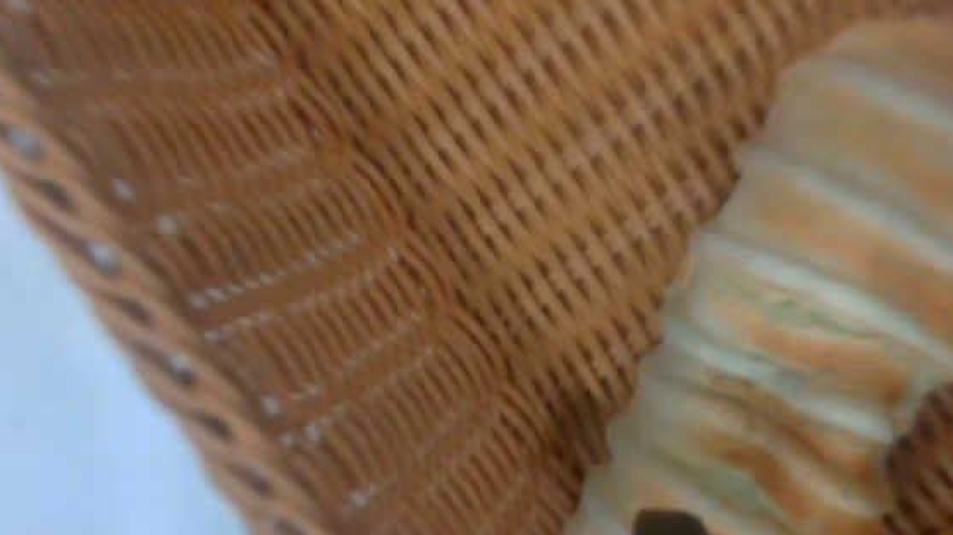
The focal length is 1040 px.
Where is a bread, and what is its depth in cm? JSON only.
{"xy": [860, 269], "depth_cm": 20.5}
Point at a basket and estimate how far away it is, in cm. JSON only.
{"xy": [374, 169], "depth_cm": 26.6}
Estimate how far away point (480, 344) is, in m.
0.27
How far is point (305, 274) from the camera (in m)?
0.23
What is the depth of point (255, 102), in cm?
25.0
